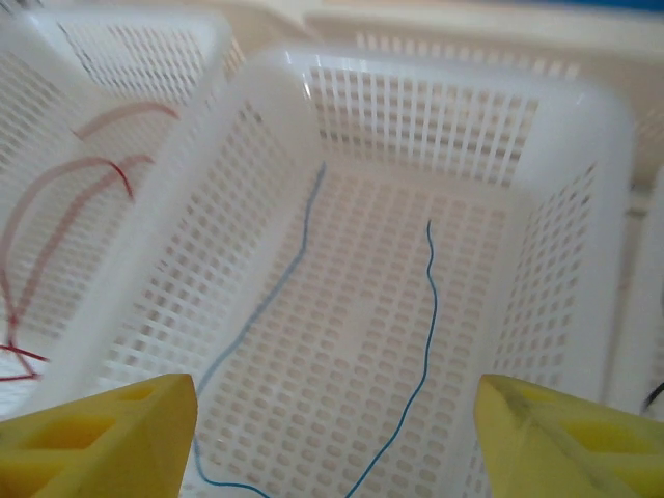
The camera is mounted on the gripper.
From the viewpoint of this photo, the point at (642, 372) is 18 cm away.
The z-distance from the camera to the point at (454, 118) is 29 cm.
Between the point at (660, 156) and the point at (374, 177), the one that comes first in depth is the point at (660, 156).
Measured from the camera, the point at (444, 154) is 32 cm away.
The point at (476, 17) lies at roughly 27 cm from the camera.
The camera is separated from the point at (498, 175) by 32 cm.
